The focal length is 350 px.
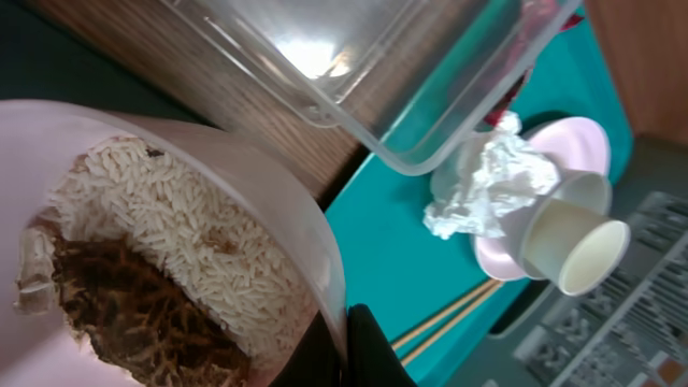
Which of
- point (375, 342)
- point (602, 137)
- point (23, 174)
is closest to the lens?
point (375, 342)

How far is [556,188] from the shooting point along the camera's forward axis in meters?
0.306

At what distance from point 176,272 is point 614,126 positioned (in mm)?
448

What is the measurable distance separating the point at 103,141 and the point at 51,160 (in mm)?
15

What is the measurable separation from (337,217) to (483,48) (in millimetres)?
173

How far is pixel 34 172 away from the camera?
0.100 m

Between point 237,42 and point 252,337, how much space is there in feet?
0.533

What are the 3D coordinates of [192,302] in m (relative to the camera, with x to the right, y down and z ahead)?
(-0.052, 0.037, 0.118)

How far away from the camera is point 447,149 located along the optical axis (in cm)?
16.5

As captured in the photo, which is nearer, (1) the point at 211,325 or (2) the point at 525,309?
(1) the point at 211,325

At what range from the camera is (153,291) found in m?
0.114

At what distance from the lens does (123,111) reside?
191mm

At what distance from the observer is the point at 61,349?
0.118 m

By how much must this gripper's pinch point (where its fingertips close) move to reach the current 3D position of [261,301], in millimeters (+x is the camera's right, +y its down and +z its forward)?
(-27, 2, 21)

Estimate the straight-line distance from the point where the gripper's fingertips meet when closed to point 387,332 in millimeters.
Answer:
301

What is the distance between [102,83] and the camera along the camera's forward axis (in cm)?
18.3

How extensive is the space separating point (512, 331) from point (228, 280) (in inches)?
16.35

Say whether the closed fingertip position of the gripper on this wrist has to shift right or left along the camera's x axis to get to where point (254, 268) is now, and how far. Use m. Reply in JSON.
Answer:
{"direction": "left", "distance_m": 0.029}

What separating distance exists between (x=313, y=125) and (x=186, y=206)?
0.468 feet

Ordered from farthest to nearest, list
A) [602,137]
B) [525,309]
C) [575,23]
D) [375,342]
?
[525,309]
[602,137]
[575,23]
[375,342]

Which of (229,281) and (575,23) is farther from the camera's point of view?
(575,23)

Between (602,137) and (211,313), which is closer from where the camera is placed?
(211,313)

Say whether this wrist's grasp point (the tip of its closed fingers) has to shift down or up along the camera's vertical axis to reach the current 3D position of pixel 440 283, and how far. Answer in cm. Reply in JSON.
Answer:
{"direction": "down", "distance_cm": 6.1}

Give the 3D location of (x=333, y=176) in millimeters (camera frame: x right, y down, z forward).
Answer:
(-9, -14, 266)

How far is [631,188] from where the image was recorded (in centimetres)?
40.9

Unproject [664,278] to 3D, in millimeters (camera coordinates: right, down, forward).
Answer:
(385, 102, 417)

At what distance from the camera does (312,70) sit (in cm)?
22.6
